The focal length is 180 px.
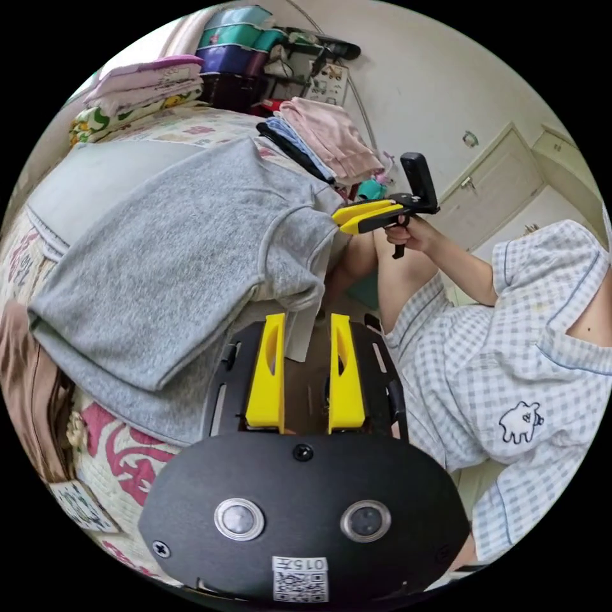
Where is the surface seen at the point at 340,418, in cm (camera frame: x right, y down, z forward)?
(1.3, 4.1, 6.3)

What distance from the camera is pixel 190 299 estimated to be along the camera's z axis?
20.0cm

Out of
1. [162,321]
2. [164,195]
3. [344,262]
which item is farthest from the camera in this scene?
[344,262]

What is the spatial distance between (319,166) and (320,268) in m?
0.515

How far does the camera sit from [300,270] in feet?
0.822

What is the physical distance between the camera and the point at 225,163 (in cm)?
31.3

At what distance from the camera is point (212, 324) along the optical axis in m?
0.190

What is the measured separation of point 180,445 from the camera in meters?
0.140

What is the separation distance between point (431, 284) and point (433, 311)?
0.257ft

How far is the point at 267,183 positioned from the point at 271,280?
268mm

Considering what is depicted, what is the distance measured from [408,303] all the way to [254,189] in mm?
459

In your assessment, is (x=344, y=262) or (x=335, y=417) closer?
(x=335, y=417)

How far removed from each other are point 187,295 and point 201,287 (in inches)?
0.84

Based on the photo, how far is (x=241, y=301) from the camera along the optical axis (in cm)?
21.1

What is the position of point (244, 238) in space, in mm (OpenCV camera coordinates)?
(-95, -112, 247)

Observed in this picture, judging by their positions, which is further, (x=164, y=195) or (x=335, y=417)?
(x=164, y=195)

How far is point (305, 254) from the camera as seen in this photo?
0.985 ft

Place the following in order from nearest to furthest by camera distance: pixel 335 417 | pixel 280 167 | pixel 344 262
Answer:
pixel 335 417 < pixel 280 167 < pixel 344 262

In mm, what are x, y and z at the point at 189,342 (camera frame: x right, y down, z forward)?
(-133, 33, 174)

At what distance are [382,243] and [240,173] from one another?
43.5cm

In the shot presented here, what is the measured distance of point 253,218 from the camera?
26.6cm

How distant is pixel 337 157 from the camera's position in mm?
509

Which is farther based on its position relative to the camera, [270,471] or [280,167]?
[280,167]
